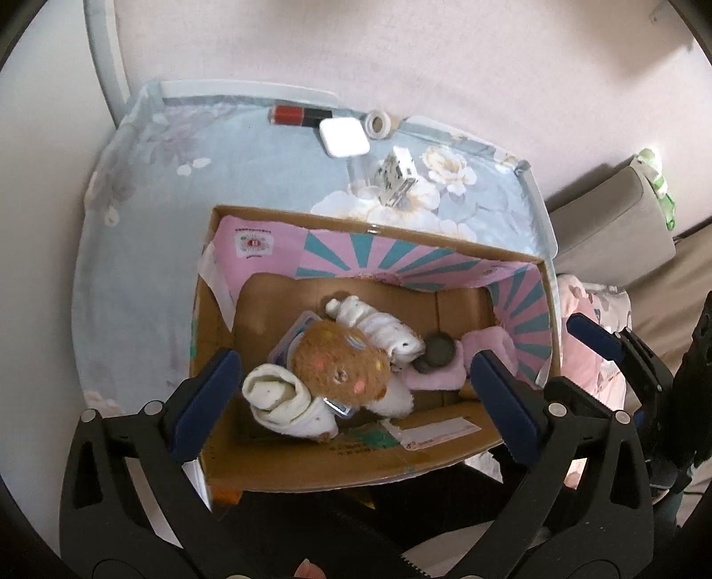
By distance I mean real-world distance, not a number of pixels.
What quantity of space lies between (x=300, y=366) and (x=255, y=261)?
90 millimetres

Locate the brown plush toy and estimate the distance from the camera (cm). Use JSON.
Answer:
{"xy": [341, 368], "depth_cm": 17.9}

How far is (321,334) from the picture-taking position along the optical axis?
19.2 centimetres

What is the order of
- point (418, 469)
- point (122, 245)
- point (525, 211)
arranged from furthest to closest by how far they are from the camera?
point (525, 211), point (122, 245), point (418, 469)

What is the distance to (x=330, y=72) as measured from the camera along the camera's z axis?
259 millimetres

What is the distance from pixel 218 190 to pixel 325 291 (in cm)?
15.0

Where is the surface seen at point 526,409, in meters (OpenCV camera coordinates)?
(0.052, 0.039, 0.065)

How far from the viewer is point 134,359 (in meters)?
0.181

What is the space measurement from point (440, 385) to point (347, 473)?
135 mm

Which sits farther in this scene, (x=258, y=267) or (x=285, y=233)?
(x=258, y=267)

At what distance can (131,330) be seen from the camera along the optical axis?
186 mm

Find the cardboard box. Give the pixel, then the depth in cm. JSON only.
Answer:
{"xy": [214, 312], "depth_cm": 15.6}

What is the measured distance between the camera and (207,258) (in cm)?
13.8

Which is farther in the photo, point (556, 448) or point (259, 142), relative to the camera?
point (259, 142)

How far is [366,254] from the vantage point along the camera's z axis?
0.209 metres

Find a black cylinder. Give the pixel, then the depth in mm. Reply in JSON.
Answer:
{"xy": [438, 352], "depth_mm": 235}

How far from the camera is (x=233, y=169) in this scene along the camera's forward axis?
0.252 metres

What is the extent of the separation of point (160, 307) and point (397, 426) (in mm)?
237

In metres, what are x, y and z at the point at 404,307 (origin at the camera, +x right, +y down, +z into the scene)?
(0.051, 0.028, 0.279)

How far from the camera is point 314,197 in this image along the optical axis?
26.5cm
